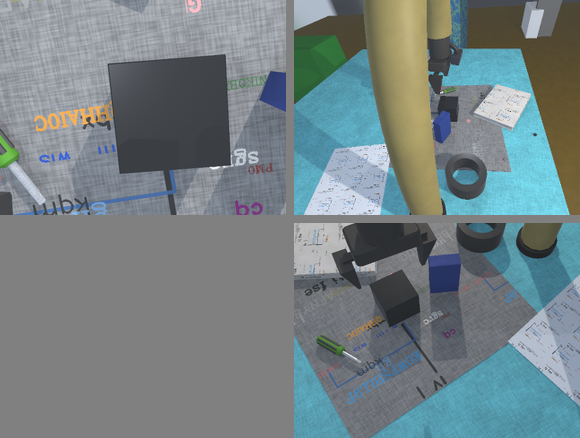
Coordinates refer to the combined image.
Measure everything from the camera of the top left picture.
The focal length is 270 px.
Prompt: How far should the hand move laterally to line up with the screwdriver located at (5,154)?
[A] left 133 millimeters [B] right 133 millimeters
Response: A

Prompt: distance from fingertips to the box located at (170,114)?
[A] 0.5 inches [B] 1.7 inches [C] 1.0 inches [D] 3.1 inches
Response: D

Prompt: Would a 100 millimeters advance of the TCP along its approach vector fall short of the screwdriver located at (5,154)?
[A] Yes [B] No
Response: A

